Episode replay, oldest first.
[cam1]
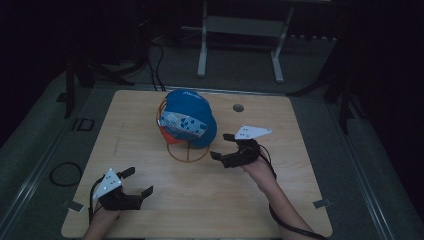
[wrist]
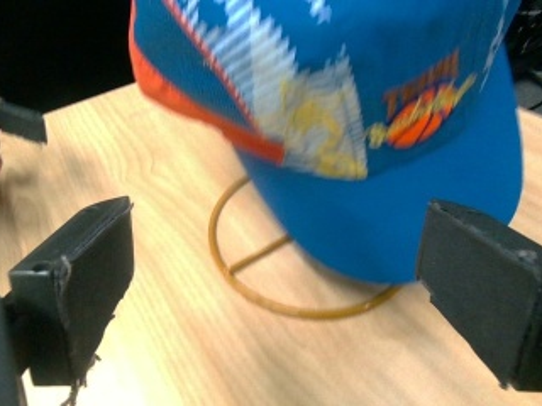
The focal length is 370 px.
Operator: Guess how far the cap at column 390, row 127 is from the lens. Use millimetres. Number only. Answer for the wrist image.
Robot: 161
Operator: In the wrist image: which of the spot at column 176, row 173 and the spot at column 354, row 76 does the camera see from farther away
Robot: spot at column 176, row 173
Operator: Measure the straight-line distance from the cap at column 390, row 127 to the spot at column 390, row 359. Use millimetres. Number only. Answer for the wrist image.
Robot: 139
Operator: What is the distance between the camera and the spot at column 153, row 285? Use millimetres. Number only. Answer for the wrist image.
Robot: 258
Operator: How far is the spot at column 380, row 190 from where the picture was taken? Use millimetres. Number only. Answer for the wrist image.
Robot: 199
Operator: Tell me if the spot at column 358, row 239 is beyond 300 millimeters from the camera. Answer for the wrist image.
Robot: No
